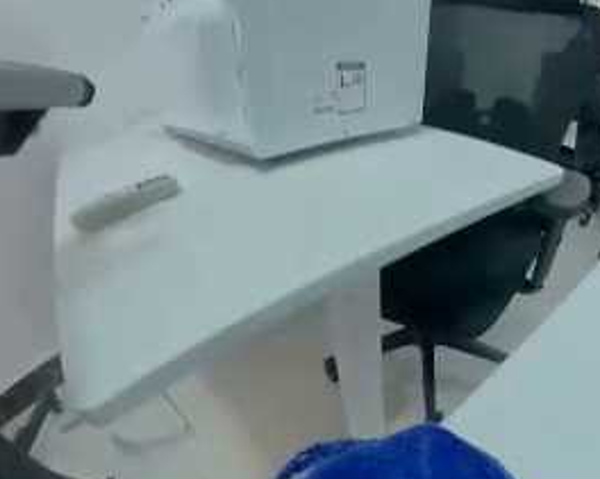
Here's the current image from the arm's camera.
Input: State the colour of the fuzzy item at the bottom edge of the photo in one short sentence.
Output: It is bright blue.
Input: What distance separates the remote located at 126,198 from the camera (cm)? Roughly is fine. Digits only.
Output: 42
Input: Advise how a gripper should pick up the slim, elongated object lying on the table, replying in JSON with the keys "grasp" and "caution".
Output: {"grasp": "Close the jaws across its narrow width near the middle", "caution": "Use light force and avoid scraping the tabletop"}
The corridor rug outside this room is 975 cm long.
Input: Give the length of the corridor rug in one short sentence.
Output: The corridor rug is 975 cm long.
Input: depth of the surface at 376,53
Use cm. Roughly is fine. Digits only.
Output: 47
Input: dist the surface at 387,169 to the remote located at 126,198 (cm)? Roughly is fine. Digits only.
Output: 30
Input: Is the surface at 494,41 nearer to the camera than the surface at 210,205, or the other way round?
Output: surface at 210,205
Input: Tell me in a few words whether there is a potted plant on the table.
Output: No, there isn't.
